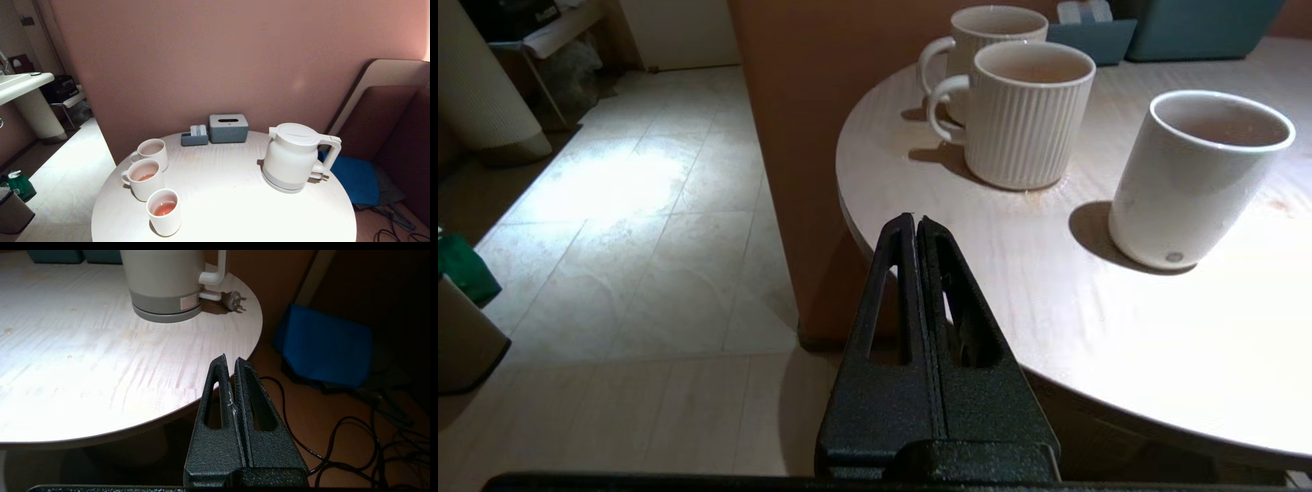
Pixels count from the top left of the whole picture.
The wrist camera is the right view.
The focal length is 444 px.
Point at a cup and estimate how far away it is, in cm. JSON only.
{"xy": [1196, 178], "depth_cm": 25.7}
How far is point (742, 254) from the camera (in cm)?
139.5
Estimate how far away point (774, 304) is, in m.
1.246
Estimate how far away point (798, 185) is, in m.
0.830
